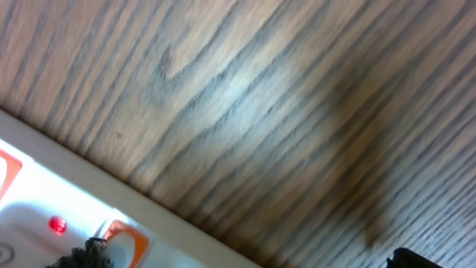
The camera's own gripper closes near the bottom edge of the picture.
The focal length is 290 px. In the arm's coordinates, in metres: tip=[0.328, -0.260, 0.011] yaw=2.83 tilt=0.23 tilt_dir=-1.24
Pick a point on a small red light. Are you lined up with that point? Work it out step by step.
Small red light: pixel (57, 223)
Going straight down, the gripper lands at: (259, 231)
Offset right in the picture ≈ -0.069 m
Offset up in the picture ≈ 0.010 m
Picture right, in the arm's axes = (cos(yaw), sin(yaw)) = (cos(2.83), sin(2.83)) = (-0.952, 0.307)
Picture up, in the arm's axes = (-sin(yaw), cos(yaw)) = (-0.307, -0.952)
Move = offset right · picture right + offset up · picture up = -0.069 · (-0.952, 0.307) + 0.010 · (-0.307, -0.952) = (0.063, -0.031) m
Target = tip + move = (0.328, -0.260) + (0.063, -0.031) = (0.391, -0.291) m
Length of the move = √(0.063² + (-0.031)²) = 0.070 m
Lined up (within 0.02 m)? 0.070 ≥ 0.02, so no
